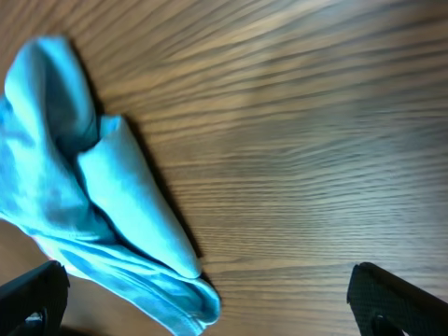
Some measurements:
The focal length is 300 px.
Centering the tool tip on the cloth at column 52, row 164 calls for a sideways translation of 4.2in to the left.
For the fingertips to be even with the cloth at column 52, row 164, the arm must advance 4.5in.
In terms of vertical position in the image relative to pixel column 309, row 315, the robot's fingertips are further up.
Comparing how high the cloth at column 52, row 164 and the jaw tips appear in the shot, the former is higher.
